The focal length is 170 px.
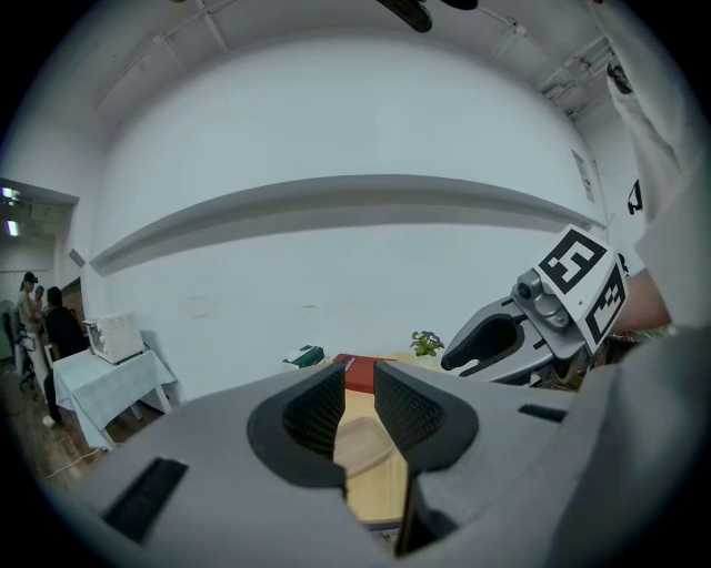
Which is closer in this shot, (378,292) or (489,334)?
(489,334)

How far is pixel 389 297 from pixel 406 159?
0.568m

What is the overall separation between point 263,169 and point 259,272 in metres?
0.433

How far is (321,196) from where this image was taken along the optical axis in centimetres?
68.0

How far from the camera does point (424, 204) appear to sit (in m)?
0.709

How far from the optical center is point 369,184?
61.8cm

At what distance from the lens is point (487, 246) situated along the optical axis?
739 millimetres

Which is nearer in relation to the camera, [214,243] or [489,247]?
[214,243]

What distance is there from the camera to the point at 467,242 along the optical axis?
2.401 feet

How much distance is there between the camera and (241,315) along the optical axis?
0.702m

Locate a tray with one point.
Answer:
(363, 447)

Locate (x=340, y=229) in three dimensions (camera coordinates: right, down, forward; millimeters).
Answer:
(-71, -229, 699)

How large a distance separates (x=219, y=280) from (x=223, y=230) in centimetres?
24.5

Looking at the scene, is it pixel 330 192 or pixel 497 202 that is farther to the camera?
pixel 497 202

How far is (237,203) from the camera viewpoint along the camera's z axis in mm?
607

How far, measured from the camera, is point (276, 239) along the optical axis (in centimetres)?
68.9

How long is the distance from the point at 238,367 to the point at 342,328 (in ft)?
1.991

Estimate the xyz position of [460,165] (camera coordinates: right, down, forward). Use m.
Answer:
(0.427, -0.483, 0.546)
